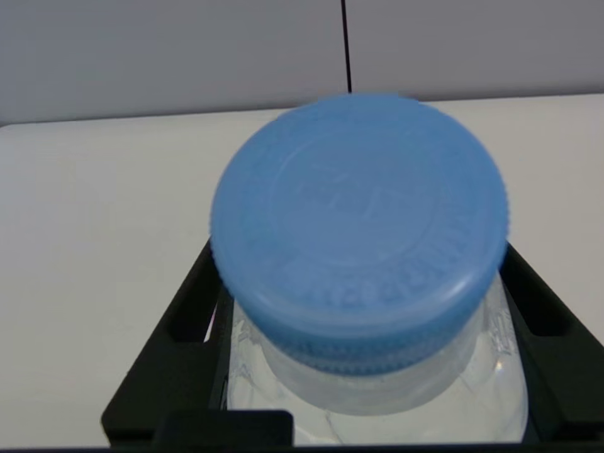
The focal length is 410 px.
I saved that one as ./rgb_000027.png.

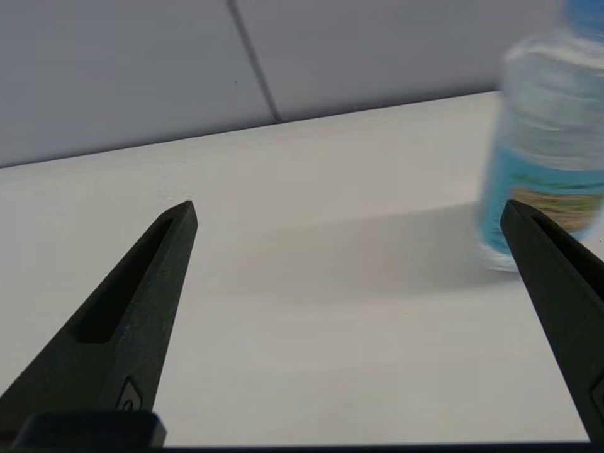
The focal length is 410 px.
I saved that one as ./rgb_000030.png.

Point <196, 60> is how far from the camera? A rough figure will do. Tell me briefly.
323 mm or so.
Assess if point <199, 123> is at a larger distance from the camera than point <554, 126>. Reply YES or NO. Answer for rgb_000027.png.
YES
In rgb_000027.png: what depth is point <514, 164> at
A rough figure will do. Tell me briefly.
Depth: 327 mm.
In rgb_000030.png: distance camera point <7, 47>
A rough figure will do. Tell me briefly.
Roughly 320 mm.
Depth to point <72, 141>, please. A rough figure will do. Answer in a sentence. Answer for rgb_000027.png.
It's roughly 439 mm from the lens.
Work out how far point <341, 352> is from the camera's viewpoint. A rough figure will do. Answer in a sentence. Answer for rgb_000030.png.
It's 253 mm away.
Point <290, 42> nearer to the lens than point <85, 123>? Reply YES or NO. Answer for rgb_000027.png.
YES
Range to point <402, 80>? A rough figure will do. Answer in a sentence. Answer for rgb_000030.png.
I'd estimate 332 mm.
